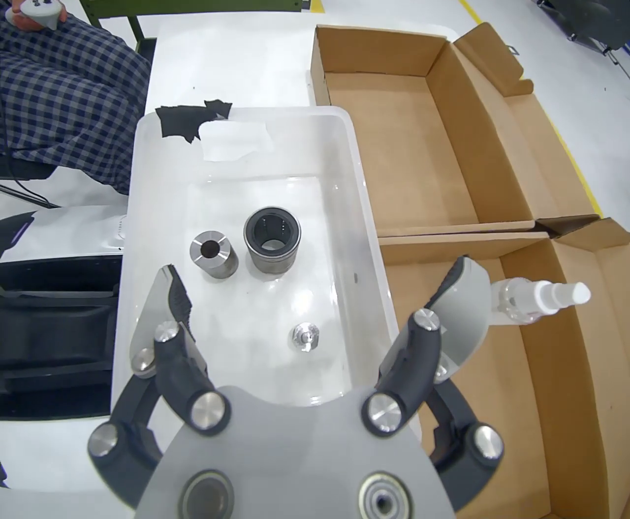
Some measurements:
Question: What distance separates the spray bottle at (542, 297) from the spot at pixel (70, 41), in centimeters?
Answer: about 82.4 cm

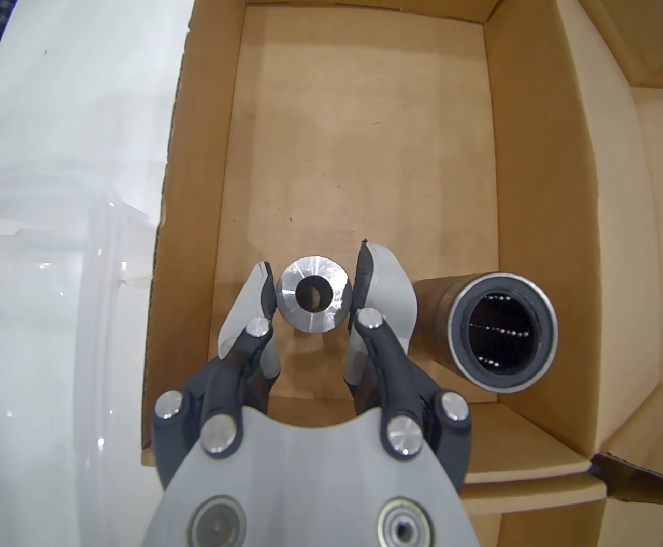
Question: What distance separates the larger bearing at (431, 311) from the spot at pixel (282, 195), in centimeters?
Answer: about 12.5 cm

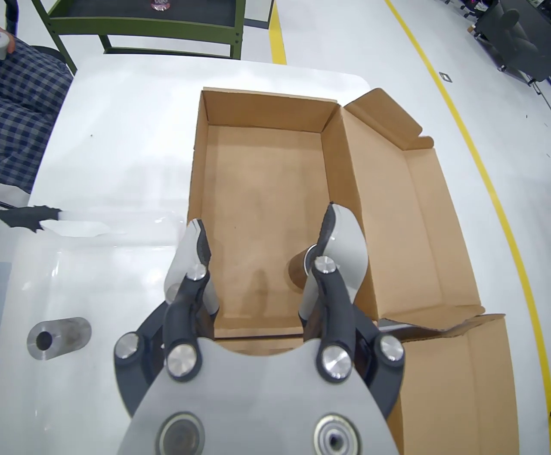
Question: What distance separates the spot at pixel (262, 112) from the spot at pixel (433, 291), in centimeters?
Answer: about 40.7 cm

